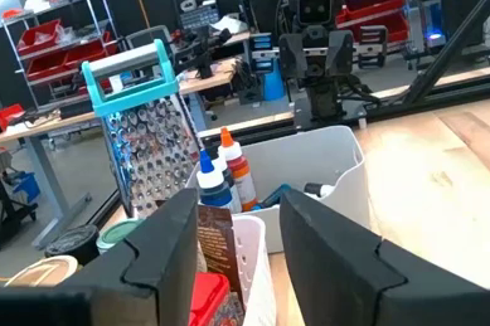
Query: Is the gripper pointing at the brown packet located at (216, 224) tightly enough, meaning within 40 millimetres?
1) Yes
2) No
Result: 2
Query: left/right distance from the fingertips to the grey bin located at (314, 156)
1) 131 millimetres left
2) 131 millimetres right
Result: 2
Query: What is the depth gap between the gripper fingertips and the brown packet located at (216, 224), along the approach direction only?
1) 161 millimetres
2) 81 millimetres
3) 41 millimetres
Result: 1
Query: How far must you still advance to be level with the grey bin?
1) 841 millimetres
2) 390 millimetres
Result: 2
